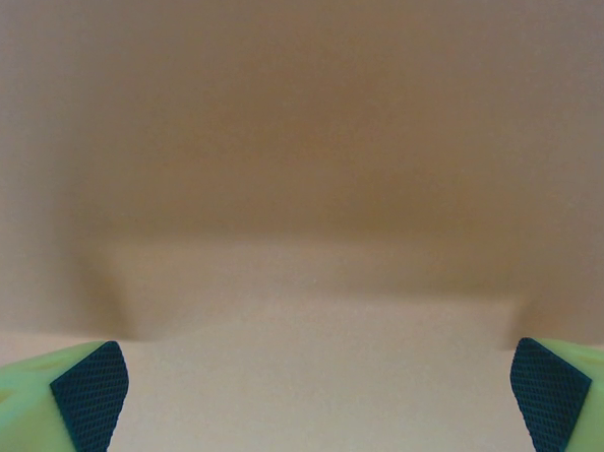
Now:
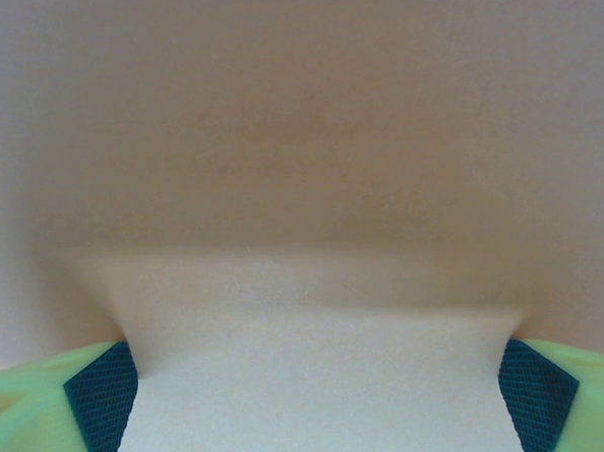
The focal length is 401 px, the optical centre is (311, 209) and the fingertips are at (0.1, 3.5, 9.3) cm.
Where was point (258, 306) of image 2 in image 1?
[270, 293]
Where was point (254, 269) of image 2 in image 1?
[267, 256]
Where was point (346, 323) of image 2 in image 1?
[351, 309]
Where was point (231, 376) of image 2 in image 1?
[245, 362]
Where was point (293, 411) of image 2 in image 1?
[303, 398]
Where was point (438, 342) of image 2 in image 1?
[437, 329]
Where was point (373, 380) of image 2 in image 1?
[378, 366]
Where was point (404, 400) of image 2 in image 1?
[407, 387]
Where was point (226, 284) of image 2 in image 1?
[241, 272]
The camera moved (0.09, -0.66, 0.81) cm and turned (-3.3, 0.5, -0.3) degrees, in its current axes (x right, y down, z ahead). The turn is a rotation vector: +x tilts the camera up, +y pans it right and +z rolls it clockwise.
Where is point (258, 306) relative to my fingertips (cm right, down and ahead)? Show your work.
In image 1: (270, 293)
Lens distortion: small
Corrected for the turn = (270, 293) rotated by (3.3, -0.5, 0.3) degrees = (267, 269)
Parallax in y = 269 - 306 = -37 px
Pixels from centre = 269 - 209 = 60 px
Depth = (focal length * move down - pixels from centre * move ahead) / parallax = (401 * (-0.66) - 60 * 0.81) / (-37) = (-264.66 - 48.6) / (-37) = -313.26 / (-37) = 8.5 cm
Right of the camera = (x - centre x) * depth / focal length = (258 - 311) * 8.5 / 401 = -1.1 cm
Down from the camera = (y - centre y) * depth / focal length = (306 - 209) * 8.5 / 401 = 2.1 cm
From the fingertips = (right, down, depth) - fingertips = (-1.1, 2.1, 8.5) - (0.1, 3.5, 9.3) = (-1.2, -1.4, -0.8) cm
Between the fingers? maybe
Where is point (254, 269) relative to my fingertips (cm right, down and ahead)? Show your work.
In image 1: (267, 256)
Lens distortion: small
Corrected for the turn = (267, 256) rotated by (3.3, -0.5, 0.3) degrees = (264, 233)
Parallax in y = 233 - 269 = -36 px
Pixels from centre = 233 - 209 = 24 px
Depth = (focal length * move down - pixels from centre * move ahead) / parallax = (401 * (-0.66) - 24 * 0.81) / (-36) = (-264.66 - 19.44) / (-36) = -284.1 / (-36) = 7.9 cm
Right of the camera = (x - centre x) * depth / focal length = (254 - 311) * 7.9 / 401 = -1.1 cm
Down from the camera = (y - centre y) * depth / focal length = (269 - 209) * 7.9 / 401 = 1.2 cm
From the fingertips = (right, down, depth) - fingertips = (-1.1, 1.2, 7.9) - (0.1, 3.5, 9.3) = (-1.2, -2.3, -1.4) cm
Between the fingers? no
